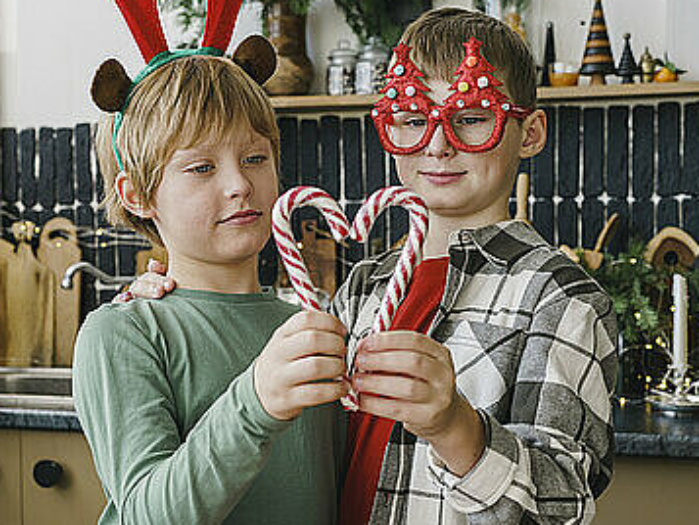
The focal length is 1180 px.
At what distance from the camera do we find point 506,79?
1.19 metres

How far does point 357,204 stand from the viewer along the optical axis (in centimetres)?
287

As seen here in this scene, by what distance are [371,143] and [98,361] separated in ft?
6.24

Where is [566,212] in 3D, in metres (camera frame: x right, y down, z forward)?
(0.49, -0.11, 2.71)

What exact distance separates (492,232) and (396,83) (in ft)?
0.60

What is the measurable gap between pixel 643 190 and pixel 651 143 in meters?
0.10

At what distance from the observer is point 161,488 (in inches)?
35.6

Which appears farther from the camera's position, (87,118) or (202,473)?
(87,118)

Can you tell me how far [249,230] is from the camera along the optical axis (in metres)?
1.04

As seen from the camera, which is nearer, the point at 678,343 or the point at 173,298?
the point at 173,298

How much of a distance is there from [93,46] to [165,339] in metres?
2.12

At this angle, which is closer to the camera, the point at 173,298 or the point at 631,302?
the point at 173,298

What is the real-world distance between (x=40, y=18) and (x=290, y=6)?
74 centimetres

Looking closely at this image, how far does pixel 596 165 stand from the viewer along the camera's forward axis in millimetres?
2699

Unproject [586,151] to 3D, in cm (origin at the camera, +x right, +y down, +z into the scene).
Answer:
(53, -25, 270)

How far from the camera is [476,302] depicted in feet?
3.81

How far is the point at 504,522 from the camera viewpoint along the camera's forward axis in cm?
96

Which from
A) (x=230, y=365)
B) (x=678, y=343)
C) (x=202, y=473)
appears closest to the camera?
(x=202, y=473)

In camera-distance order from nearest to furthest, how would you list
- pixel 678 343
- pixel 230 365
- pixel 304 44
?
pixel 230 365 < pixel 678 343 < pixel 304 44

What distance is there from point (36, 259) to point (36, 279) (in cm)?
5

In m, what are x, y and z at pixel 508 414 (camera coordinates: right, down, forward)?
(0.15, 0.14, 1.11)

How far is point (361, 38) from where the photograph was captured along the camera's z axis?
273 cm

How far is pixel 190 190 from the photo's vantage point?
40.3 inches
